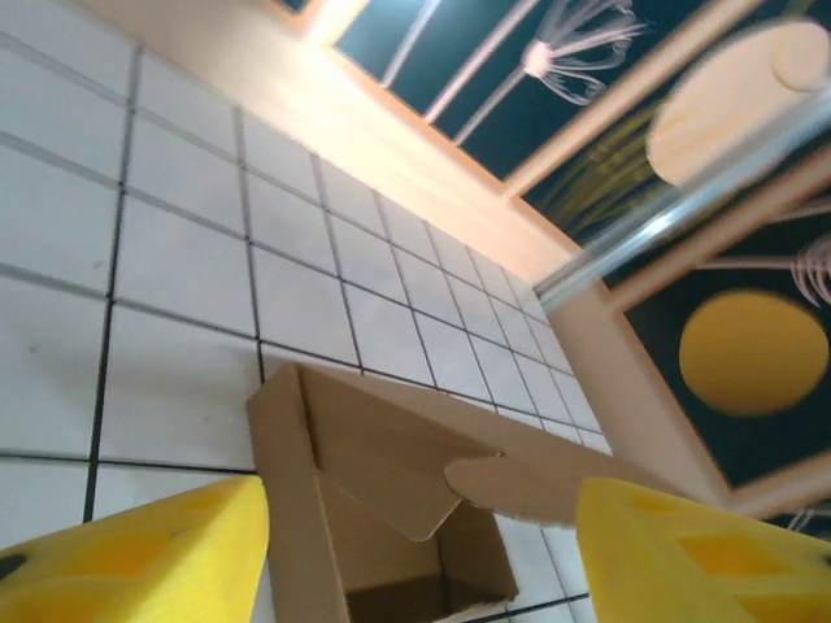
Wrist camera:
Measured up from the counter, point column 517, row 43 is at 240 millimetres.
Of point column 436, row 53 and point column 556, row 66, point column 436, row 53 is lower.
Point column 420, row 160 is 68 millimetres above the counter.
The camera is 259 millimetres above the counter.
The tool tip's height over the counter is 198 millimetres.
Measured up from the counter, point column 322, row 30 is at 116 millimetres.
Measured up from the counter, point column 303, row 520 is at 38 millimetres.
